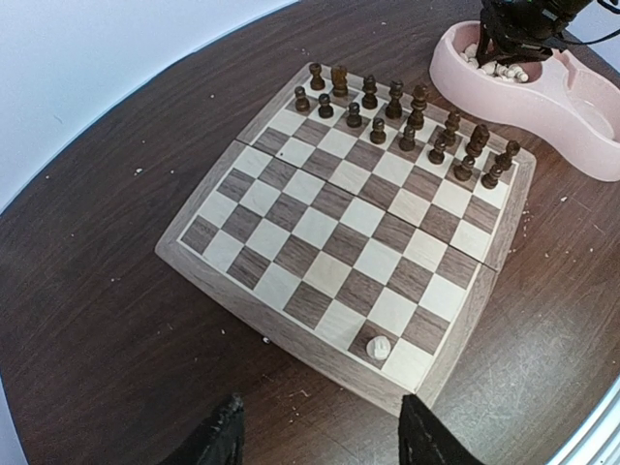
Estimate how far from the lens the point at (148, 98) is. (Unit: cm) 41.9 centimeters
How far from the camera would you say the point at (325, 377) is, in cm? 26.1 centimeters
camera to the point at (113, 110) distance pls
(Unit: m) 0.424 meters
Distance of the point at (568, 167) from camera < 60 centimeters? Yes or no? Yes
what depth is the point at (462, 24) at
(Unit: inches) 13.1 inches
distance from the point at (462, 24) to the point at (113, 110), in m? 0.530 meters
